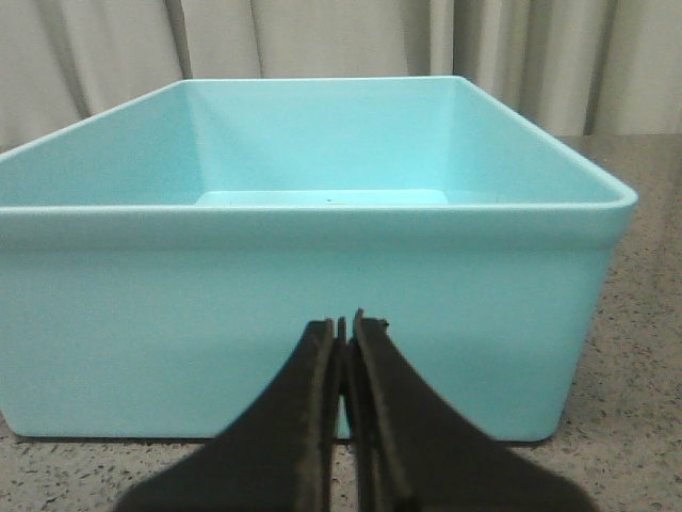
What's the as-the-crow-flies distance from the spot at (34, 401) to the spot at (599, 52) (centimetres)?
69.7
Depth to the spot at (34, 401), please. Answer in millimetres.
198
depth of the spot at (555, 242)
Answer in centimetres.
16.0
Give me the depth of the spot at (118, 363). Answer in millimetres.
187
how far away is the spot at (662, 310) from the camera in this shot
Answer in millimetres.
290
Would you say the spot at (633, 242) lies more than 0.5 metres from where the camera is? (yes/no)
No
